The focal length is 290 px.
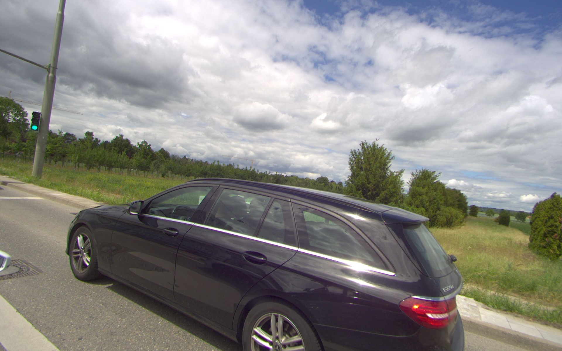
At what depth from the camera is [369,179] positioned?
15486 millimetres

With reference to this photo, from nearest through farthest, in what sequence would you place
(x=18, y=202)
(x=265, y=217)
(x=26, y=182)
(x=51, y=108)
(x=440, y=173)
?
(x=265, y=217) → (x=18, y=202) → (x=26, y=182) → (x=51, y=108) → (x=440, y=173)

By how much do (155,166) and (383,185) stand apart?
6165cm

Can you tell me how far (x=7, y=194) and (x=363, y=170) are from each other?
15.4 meters

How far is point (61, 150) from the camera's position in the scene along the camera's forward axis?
49.2 metres

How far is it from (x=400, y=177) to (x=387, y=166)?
3.11 ft

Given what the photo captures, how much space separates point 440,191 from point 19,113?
77212mm

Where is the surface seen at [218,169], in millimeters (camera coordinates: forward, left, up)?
(73530, 16205, 3396)

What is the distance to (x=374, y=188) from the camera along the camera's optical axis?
15.4 metres

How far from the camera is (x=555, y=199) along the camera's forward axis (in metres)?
16.7

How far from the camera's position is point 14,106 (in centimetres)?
5783

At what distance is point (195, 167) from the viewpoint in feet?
235

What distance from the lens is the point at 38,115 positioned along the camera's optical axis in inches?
530

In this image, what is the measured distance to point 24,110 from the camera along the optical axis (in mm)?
59822

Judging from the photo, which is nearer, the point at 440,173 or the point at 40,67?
the point at 40,67

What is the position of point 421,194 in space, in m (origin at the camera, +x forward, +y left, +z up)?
(26.54, -12.80, -1.03)

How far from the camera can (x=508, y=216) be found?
53.4m

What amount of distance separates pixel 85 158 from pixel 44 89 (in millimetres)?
39375

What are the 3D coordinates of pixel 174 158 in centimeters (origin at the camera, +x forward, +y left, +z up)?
(6328, 2350, 528)

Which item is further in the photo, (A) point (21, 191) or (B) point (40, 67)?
(B) point (40, 67)

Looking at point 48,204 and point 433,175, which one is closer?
point 48,204

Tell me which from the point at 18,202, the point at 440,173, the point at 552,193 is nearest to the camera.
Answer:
the point at 18,202

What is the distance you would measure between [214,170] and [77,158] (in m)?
32.4
